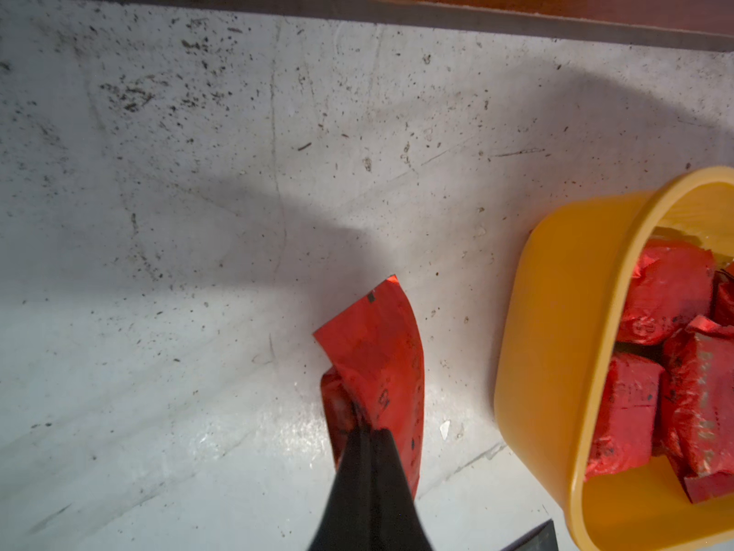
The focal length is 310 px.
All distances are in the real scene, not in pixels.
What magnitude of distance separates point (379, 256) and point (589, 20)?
146mm

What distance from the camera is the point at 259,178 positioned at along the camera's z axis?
130 millimetres

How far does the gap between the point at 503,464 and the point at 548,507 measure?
0.059 metres

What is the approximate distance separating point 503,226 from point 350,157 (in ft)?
0.295

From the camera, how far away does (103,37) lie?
109 mm

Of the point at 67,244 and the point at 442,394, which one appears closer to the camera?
the point at 67,244

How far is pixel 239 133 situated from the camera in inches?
4.95

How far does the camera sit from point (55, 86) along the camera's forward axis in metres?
0.108

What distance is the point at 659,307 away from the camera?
17.5cm

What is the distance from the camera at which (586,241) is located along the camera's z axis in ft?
0.410

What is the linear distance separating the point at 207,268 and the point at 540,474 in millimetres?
168

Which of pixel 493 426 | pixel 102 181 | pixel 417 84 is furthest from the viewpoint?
pixel 493 426

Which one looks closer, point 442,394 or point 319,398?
point 319,398

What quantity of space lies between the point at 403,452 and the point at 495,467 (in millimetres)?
128

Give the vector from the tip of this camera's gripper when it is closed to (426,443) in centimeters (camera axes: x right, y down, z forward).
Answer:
(3.1, 3.9, 7.9)

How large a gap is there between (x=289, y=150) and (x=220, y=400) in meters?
0.107

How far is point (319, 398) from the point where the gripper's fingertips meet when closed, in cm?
6.3

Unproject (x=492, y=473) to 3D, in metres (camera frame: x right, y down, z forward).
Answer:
(0.079, 0.116, 0.194)

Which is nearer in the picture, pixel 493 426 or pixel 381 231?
pixel 381 231

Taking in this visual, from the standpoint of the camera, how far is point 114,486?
0.134 meters

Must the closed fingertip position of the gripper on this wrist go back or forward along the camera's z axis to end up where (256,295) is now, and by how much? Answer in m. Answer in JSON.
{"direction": "forward", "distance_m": 0.042}

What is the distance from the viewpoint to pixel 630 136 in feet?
0.598

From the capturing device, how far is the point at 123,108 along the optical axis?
11.4cm

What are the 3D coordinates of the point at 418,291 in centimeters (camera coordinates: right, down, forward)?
(2.7, 0.8, 15.9)

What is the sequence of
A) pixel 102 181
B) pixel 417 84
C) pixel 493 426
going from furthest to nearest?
pixel 493 426 > pixel 417 84 > pixel 102 181

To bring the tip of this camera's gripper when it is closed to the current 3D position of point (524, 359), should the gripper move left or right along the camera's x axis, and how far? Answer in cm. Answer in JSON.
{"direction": "right", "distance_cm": 7.4}

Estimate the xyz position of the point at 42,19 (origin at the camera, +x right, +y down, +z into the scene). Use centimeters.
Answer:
(-10.8, -8.0, 10.4)
